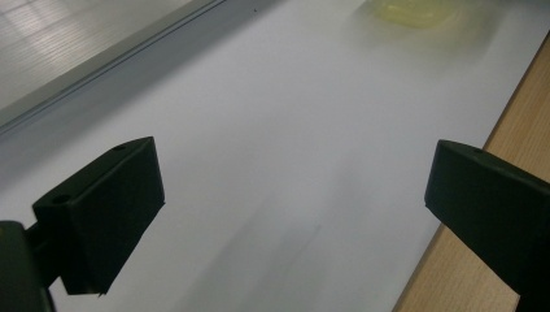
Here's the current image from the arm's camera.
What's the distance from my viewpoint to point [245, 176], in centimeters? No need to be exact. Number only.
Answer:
16
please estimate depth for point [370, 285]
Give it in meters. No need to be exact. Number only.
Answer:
0.12
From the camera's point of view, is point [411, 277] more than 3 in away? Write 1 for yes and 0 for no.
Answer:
1
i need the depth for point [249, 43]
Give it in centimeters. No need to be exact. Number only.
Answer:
23
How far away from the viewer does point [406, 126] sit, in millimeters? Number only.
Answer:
174
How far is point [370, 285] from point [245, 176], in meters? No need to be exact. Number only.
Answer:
0.08
